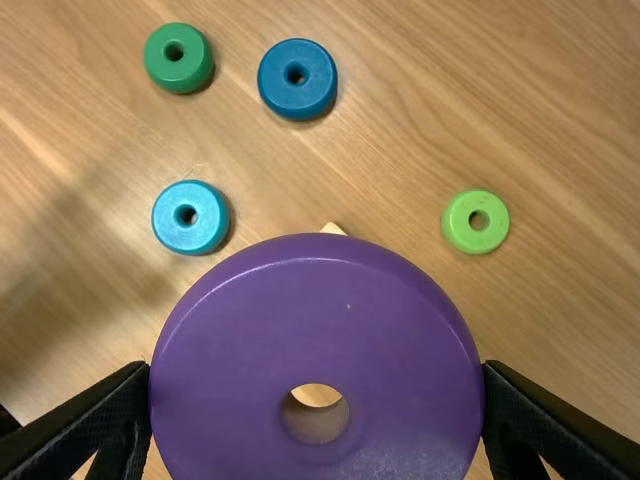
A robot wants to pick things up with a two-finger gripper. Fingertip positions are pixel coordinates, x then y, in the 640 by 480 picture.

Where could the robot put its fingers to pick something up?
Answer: [[247, 92], [349, 77]]

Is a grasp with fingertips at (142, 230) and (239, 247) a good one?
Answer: Yes

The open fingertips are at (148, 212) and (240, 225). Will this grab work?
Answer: Yes

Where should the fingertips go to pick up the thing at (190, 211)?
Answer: [[179, 265], [210, 172]]

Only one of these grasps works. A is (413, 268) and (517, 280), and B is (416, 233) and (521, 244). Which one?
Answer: B

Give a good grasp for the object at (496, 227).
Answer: [[458, 180], [482, 265]]

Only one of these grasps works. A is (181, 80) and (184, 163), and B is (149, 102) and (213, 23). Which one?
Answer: B

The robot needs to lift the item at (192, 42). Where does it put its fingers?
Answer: [[145, 89], [220, 37]]

